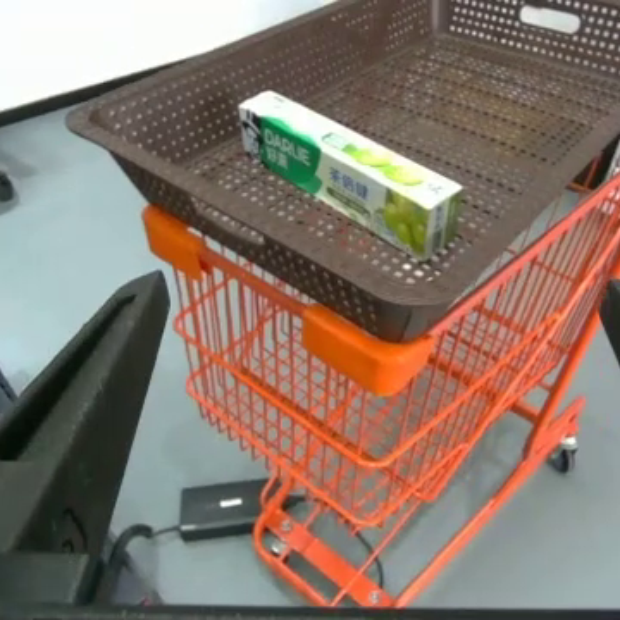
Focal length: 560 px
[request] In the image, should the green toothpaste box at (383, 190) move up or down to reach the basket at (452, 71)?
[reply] Up.
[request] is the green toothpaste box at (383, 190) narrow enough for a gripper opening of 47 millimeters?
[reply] No.
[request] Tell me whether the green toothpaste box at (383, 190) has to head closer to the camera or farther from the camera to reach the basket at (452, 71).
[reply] Farther.
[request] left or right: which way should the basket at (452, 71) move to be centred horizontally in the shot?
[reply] Left.
